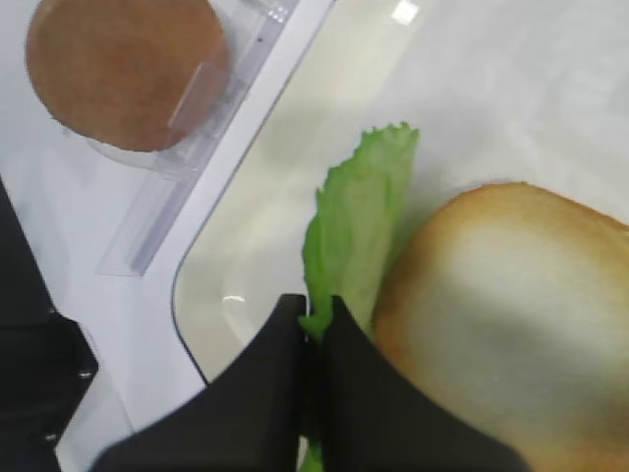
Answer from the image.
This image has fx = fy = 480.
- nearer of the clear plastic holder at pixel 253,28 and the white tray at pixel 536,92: the white tray
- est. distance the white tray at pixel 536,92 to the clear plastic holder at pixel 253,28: 16.3 cm
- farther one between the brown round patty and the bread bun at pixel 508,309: the brown round patty
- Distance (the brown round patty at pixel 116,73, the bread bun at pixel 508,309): 20.6 cm
